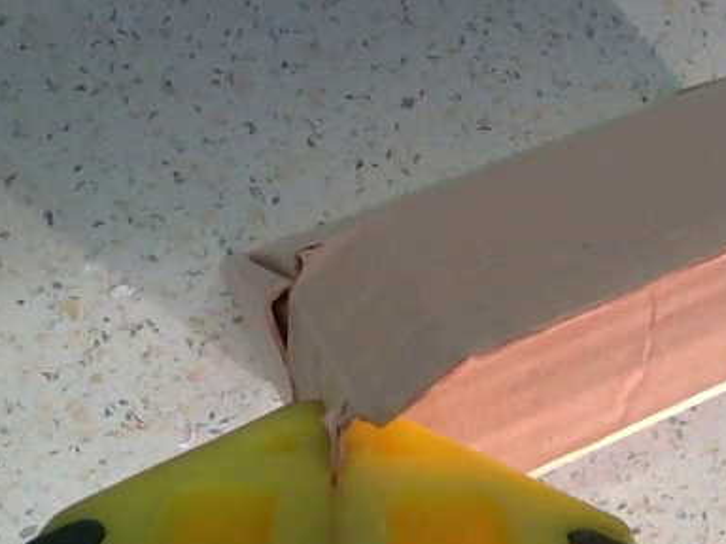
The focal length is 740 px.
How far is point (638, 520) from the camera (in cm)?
22.4
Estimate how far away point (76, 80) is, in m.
0.20
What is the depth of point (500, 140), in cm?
21.9
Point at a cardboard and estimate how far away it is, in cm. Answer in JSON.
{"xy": [541, 303], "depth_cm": 9.5}
